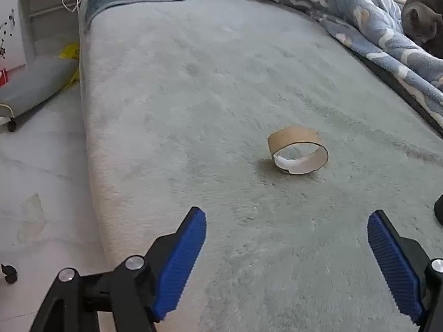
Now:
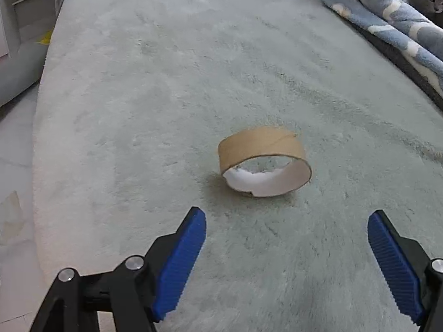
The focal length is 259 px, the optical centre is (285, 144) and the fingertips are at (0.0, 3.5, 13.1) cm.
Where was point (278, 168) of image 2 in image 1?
[304, 156]
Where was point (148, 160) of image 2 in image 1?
[213, 150]
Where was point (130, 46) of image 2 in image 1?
[177, 67]
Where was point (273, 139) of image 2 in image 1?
[304, 134]
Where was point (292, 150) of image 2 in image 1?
[316, 140]
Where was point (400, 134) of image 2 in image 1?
[391, 139]
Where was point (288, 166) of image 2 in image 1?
[311, 155]
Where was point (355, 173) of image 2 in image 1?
[357, 164]
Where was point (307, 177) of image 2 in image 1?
[325, 160]
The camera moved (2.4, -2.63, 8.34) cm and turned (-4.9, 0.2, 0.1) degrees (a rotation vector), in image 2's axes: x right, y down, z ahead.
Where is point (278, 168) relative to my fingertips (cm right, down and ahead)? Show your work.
Match in image 1: (304, 156)
Lens distortion: small
With the camera's turn undone = (304, 156) rotated by (4.9, -0.2, -0.1) degrees = (303, 134)
Shift in y = 134 - 168 = -34 px
Pixels from centre = 134 - 144 = -10 px
Depth = (focal length · move down - pixels from centre · move ahead) / shift = (259 · (-2.63) - (-10) · 8.34) / (-34) = (-681.17 - (-83.4)) / (-34) = -597.77 / (-34) = 17.6 cm
Right of the camera = (x - centre x) · depth / focal length = (278 - 285) · 17.6 / 259 = -0.5 cm
Down from the camera = (y - centre y) · depth / focal length = (168 - 144) · 17.6 / 259 = 1.6 cm
From the fingertips = (right, down, depth) - fingertips = (-0.5, 1.6, 17.6) - (0.0, 3.5, 13.1) = (-0.5, -1.9, 4.5) cm
Between the fingers? no
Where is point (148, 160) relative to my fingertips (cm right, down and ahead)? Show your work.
Match in image 1: (213, 150)
Lens distortion: too large to triangulate
Depth by eye ≈ 16.4 cm
Right of the camera ≈ -9.7 cm
Down from the camera ≈ 1.1 cm
From the fingertips = (right, down, depth) - fingertips = (-9.7, 1.1, 16.4) - (0.0, 3.5, 13.1) = (-9.7, -2.4, 3.3) cm
Between the fingers? no
